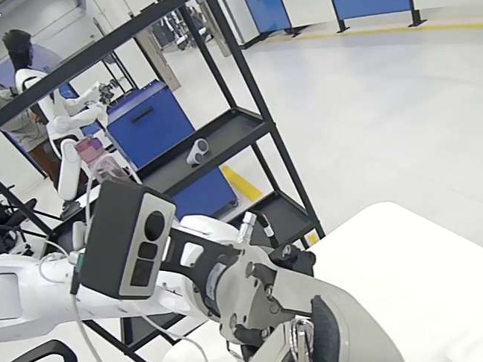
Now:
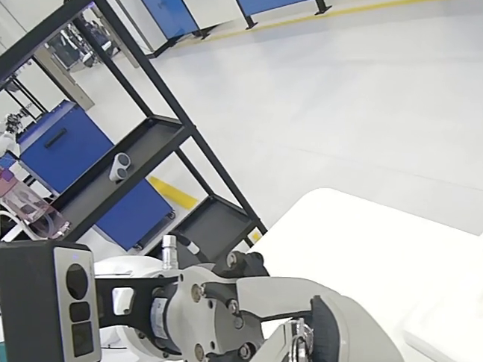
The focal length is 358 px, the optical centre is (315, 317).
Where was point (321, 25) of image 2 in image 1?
[413, 37]
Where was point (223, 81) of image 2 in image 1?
[306, 81]
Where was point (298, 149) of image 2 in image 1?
[368, 157]
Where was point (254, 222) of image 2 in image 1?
[313, 224]
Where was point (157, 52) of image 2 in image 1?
[247, 44]
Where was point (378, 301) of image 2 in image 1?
[424, 323]
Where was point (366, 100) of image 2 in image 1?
[444, 118]
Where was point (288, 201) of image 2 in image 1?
[351, 210]
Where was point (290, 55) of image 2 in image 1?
[375, 64]
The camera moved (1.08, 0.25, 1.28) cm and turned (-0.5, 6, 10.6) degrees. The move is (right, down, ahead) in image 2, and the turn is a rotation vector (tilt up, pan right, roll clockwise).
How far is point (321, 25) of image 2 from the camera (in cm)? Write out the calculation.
In image 1: (413, 37)
Lens distortion: too large to triangulate
Estimated depth ≈ 327.4 cm
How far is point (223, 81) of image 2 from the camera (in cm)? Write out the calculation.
In image 1: (306, 81)
Lens distortion: too large to triangulate
Estimated depth ≈ 348.2 cm
